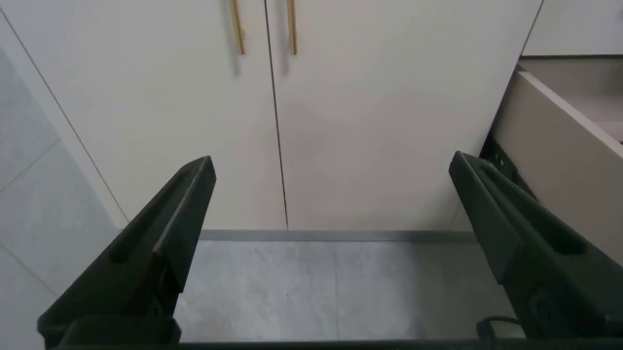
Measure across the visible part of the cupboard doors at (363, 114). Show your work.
Real size ≈ 40.3 cm
Opposite edges: (277, 114), (494, 114)
Size in pixels = 494 - 277 = 217 px
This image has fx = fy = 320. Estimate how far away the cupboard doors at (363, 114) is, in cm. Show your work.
Distance = focal length × real size / size in pixels = 320 × 40.3 / 217 = 59.4 cm
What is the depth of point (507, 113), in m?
0.58
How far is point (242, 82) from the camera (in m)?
0.55
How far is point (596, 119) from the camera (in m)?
0.60
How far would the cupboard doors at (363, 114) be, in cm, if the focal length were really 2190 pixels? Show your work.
Distance = focal length × real size / size in pixels = 2190 × 40.3 / 217 = 406.7 cm
